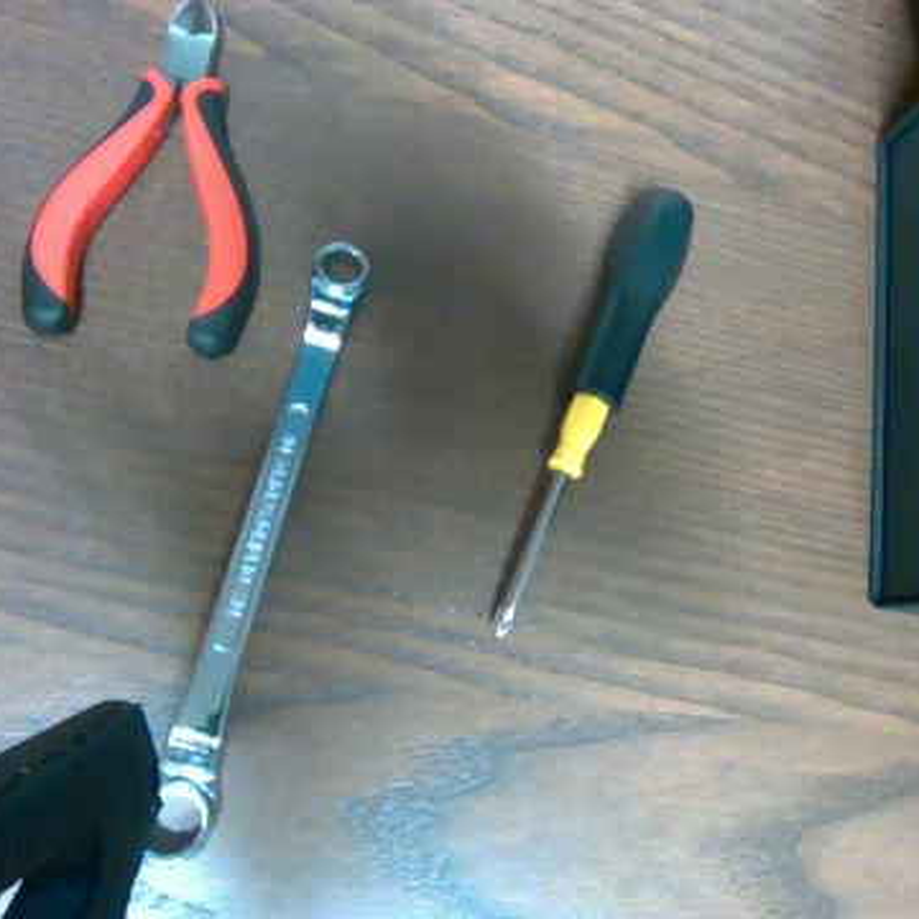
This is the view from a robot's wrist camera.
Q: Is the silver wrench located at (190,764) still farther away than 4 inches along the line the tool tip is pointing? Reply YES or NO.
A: NO.
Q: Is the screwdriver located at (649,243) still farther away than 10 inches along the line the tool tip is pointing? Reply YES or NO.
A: NO.
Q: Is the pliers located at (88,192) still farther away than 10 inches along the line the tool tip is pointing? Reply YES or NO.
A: NO.
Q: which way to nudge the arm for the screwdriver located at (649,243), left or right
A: right
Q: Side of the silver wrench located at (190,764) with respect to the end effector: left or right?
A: left
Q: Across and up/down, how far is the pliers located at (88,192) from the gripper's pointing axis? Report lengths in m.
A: left: 0.126, up: 0.040
